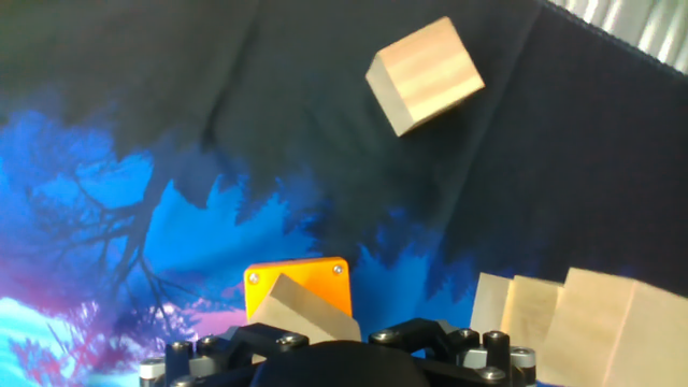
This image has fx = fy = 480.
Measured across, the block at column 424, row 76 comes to 3.2 inches.
